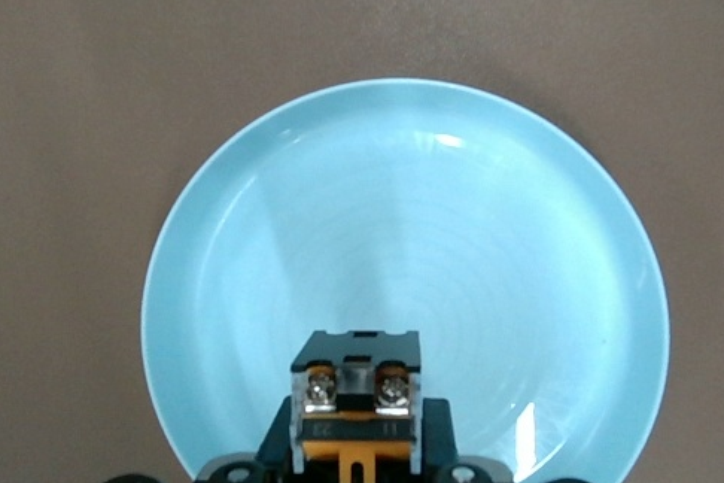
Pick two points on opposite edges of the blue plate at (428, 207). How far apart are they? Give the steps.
Physical size: about 18.0 cm
Edges: (149, 268), (663, 296)
Apparent size = sqrt((663 - 149)^2 + (296 - 268)^2) = 515 px
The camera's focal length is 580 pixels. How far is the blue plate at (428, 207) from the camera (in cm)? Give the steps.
Depth = focal length * physical size / apparent size = 580 * 18.0 / 515 = 20.3 cm
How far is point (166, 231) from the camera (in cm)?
20.4
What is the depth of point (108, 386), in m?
0.233
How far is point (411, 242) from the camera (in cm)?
21.4
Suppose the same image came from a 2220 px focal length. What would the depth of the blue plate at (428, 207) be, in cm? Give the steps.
Depth = focal length * physical size / apparent size = 2220 * 18.0 / 515 = 77.6 cm
